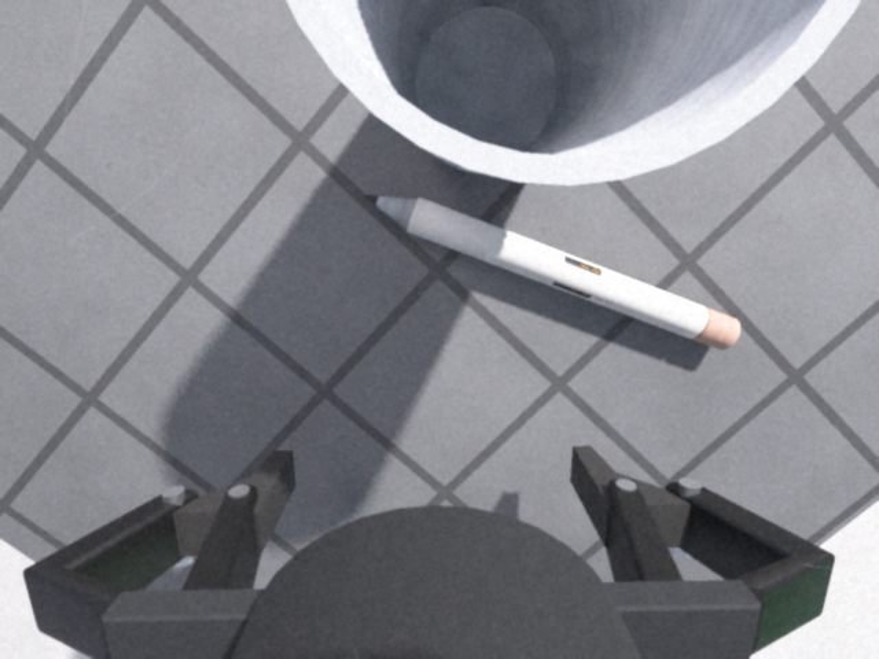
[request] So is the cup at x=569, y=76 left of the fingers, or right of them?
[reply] It's right for the cup at x=569, y=76.
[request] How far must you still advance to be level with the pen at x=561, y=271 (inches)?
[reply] Roughly 0.6 in ahead of the tips.
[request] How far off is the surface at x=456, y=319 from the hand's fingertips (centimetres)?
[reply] The gap is 4.6 cm.
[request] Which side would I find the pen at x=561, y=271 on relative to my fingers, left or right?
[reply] Right, I think.
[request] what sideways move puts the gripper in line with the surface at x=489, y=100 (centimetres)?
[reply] I'd say 1.6 cm to the right.
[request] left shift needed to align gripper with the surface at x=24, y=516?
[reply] Yes
